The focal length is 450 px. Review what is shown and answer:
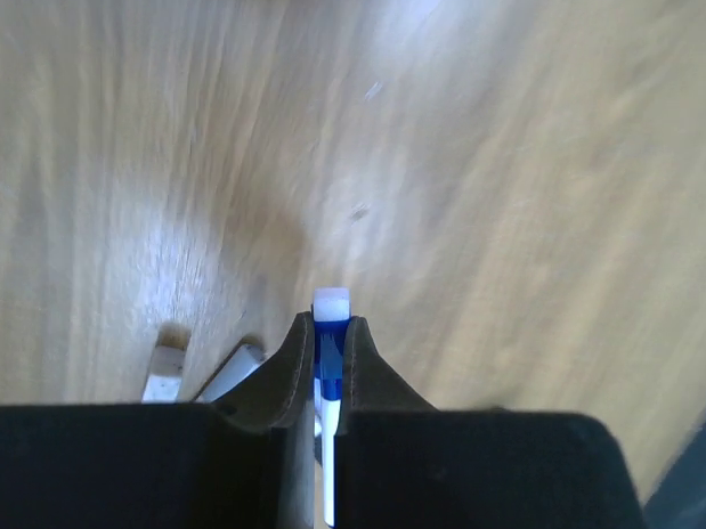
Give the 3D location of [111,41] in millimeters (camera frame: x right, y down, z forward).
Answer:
(-73, -67, 134)

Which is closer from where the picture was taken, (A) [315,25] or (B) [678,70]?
(A) [315,25]

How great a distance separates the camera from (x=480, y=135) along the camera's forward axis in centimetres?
17.6

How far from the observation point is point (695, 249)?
232mm

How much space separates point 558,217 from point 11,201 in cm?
21.3

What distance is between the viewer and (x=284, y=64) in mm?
149

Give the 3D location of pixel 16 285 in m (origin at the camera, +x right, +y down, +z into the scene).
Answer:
(-0.118, 0.007, 0.156)

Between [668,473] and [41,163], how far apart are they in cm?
41.8

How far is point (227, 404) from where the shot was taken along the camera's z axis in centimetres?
7.6

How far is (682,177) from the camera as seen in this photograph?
0.211m

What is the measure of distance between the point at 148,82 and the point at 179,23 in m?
0.021

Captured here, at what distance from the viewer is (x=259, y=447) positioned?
0.045m

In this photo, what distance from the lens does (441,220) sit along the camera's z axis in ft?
0.615

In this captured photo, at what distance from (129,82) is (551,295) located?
7.90 inches

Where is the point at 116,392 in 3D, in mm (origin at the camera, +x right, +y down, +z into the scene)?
(-97, 53, 182)

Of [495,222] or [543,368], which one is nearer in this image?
[495,222]

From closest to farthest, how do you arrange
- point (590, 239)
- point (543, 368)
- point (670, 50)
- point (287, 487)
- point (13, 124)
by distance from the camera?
point (287, 487), point (13, 124), point (670, 50), point (590, 239), point (543, 368)

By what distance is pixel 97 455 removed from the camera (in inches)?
1.24

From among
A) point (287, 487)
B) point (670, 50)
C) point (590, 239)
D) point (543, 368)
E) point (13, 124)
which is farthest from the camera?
point (543, 368)

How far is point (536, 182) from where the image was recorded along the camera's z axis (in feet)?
0.629

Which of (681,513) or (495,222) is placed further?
(681,513)

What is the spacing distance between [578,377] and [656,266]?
7.3cm

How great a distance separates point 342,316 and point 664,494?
33.7 centimetres
